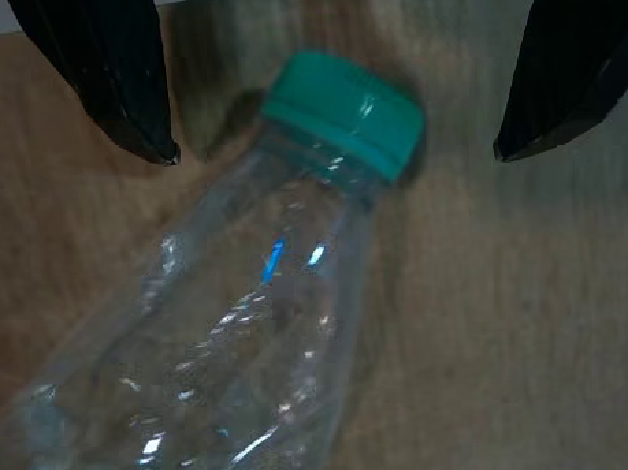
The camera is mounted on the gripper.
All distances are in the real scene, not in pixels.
The spot at pixel <534, 381> and the spot at pixel <411, 52> are 10cm apart.
From the spot at pixel <12, 335> to the spot at pixel <571, 267> it is 14cm.
The depth of the spot at pixel <417, 75> is 13cm.
The actual distance between the spot at pixel <48, 141> and the spot at pixel <417, 75> is close to 8cm.
Judging by eye, the spot at pixel <12, 335> is 12cm from the camera.
Of the pair the spot at pixel <571, 267> and the spot at pixel <48, 141>, the one farther out is the spot at pixel <571, 267>.
Of the spot at pixel <534, 381> and the spot at pixel <411, 52>, the one in front from the camera's view is the spot at pixel <411, 52>.
The z-distance from the camera to the spot at pixel <564, 194> is 15cm.
